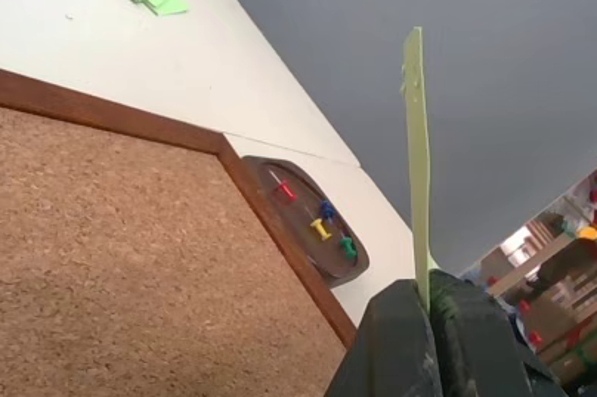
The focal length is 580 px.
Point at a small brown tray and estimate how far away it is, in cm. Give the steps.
Location: (260, 171)
Endpoints: (261, 157), (355, 278)
Span in pixels = √((355 − 261)² + (278 − 157)²) = 153 px
Actual span ≈ 9.3 cm
Distance from the camera = focal length × actual span / span in pixels = 580 × 9.3 / 153 = 35.3 cm
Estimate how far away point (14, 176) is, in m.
0.17
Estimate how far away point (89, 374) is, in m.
0.15
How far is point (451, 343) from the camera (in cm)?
7.1
